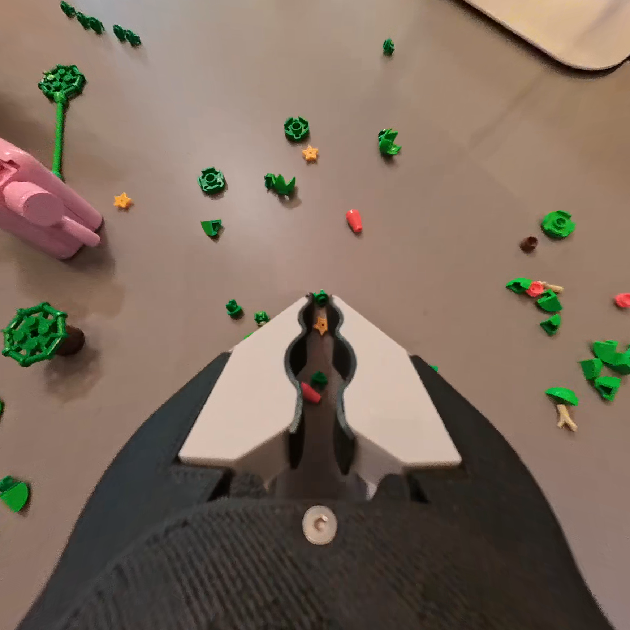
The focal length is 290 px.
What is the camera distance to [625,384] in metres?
0.135

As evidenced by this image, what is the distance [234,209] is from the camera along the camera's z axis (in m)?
0.176

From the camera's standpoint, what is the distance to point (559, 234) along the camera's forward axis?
6.16 inches

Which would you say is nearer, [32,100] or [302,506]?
[302,506]

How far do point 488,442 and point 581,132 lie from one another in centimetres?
22.2

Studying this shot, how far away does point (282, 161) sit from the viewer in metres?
0.185

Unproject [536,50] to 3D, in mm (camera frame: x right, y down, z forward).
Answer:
(153, -181, 201)

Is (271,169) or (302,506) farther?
(271,169)

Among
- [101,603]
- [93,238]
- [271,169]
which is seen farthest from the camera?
[271,169]

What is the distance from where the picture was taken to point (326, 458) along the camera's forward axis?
0.133m

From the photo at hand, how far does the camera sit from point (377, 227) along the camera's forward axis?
16.8cm

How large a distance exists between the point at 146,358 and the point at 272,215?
10.5cm

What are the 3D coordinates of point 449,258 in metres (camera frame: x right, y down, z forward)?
(0.075, -0.031, 0.160)

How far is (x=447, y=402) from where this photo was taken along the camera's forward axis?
7.6 cm

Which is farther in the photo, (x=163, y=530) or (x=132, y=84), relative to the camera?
(x=132, y=84)

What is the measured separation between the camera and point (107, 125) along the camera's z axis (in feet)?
0.654

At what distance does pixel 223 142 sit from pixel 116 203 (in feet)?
0.244

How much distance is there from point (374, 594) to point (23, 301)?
213 millimetres

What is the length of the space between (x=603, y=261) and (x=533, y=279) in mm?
40

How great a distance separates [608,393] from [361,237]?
142 millimetres

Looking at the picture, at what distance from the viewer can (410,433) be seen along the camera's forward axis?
68mm

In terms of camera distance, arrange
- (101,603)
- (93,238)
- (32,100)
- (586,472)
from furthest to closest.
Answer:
(32,100) > (93,238) > (586,472) > (101,603)

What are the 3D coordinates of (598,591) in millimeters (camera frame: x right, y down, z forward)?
(117, 113, 112)
